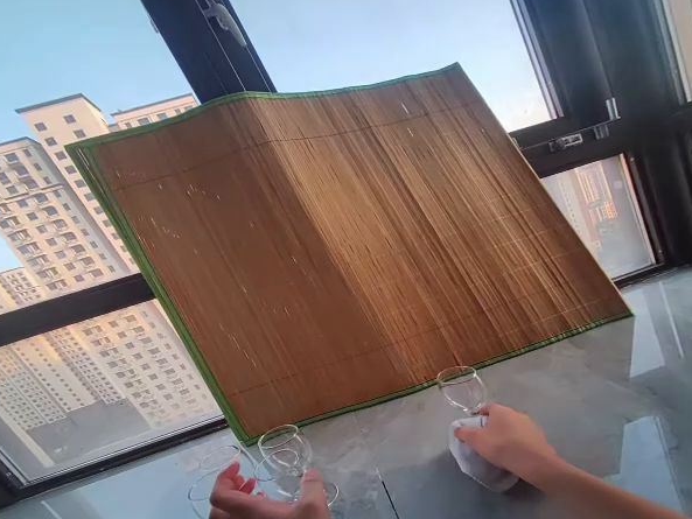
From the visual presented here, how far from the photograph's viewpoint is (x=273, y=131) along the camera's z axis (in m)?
0.76

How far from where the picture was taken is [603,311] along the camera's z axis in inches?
28.75

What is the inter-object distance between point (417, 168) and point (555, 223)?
1.075 ft

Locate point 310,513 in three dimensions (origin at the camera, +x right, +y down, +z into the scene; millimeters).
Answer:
(-30, 275, 255)

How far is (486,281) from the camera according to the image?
0.73 m

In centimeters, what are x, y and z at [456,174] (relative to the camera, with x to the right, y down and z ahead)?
(23.4, -23.1, 81.4)

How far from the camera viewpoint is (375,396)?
2.122ft

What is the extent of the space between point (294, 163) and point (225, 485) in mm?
685

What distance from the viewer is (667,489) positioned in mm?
295

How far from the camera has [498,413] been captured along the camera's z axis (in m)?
0.39

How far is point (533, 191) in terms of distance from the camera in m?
0.81

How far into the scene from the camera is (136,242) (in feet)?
2.34

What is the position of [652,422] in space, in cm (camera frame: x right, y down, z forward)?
(36.4, 25.6, 38.8)

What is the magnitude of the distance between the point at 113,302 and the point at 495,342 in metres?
0.81

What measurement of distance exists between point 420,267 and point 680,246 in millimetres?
748

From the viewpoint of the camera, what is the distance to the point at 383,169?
79.8 centimetres

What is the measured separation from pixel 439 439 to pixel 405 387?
0.18 metres
